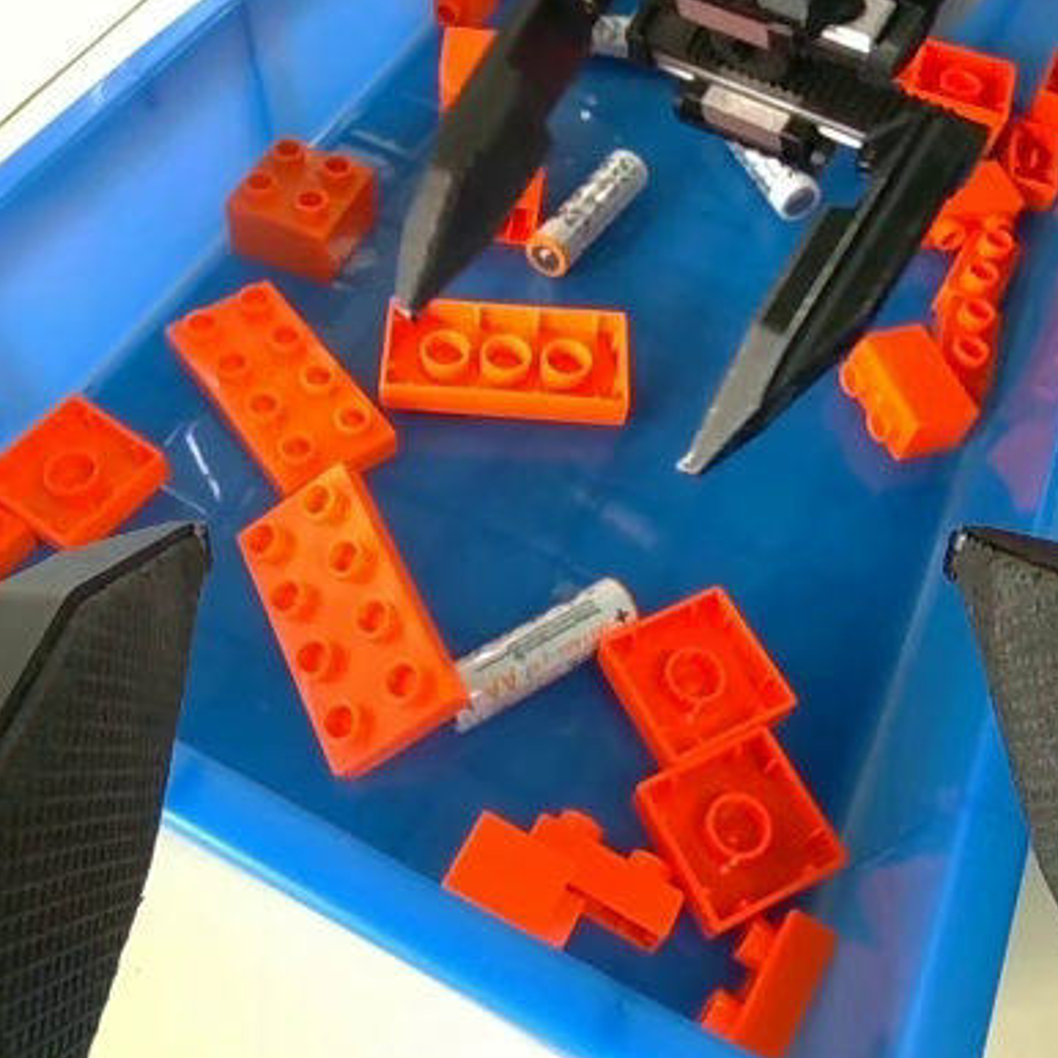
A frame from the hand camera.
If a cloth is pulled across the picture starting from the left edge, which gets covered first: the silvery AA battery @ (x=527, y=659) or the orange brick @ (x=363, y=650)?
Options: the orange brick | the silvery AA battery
the orange brick
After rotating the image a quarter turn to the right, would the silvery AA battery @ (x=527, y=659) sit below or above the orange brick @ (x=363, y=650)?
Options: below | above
below
